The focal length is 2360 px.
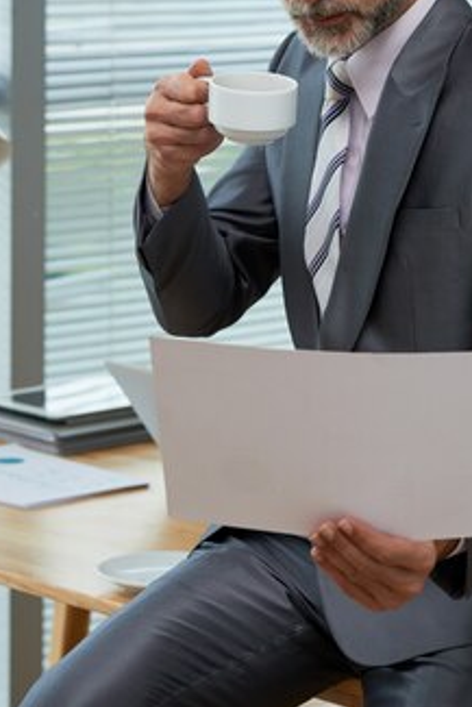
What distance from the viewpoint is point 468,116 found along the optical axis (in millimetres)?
2263

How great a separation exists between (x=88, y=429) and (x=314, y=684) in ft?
2.70

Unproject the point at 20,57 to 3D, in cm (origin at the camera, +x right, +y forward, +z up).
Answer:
(-33, 360, 45)

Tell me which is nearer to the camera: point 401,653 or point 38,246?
point 401,653

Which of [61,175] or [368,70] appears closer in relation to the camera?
[368,70]

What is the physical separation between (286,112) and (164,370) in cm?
32

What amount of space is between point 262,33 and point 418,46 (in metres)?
1.71

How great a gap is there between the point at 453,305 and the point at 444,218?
0.28 feet

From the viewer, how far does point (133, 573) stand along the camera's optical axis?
2.52 m

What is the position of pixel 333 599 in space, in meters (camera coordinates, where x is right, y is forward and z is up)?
(0.09, 2.26, -0.23)

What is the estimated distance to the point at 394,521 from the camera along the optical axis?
2.02 metres

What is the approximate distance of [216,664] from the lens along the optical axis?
230cm

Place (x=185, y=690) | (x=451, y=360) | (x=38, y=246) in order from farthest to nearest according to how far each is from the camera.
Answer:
(x=38, y=246) → (x=185, y=690) → (x=451, y=360)

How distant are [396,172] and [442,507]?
16.2 inches

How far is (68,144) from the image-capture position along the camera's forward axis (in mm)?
3741

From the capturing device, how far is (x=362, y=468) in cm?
199

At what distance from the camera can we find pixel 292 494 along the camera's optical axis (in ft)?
6.69

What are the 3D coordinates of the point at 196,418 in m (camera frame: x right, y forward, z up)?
(-0.03, 2.04, -0.06)

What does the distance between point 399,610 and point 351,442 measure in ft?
0.97

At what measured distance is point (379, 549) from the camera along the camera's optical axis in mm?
2018

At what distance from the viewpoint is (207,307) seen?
245cm

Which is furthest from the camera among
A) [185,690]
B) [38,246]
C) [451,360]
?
[38,246]
